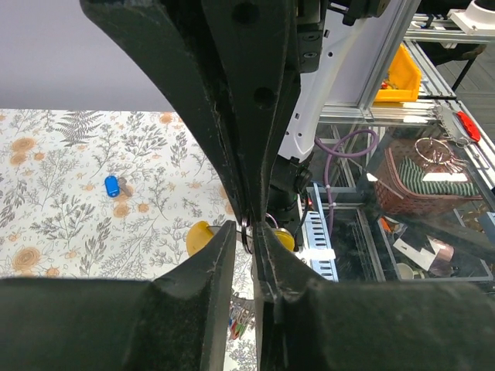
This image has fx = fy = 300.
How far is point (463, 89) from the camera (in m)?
2.415
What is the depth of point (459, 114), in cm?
78.6
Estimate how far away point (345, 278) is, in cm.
49.4
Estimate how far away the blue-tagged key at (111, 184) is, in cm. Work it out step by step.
Actual size ≈ 4.3 cm
Endpoints: (109, 175), (114, 196)
Apparent size = √((114 − 109)² + (196 − 175)²) = 22 px
Depth = focal length × actual size ÷ apparent size = 300 × 4.3 ÷ 22 = 58.6 cm
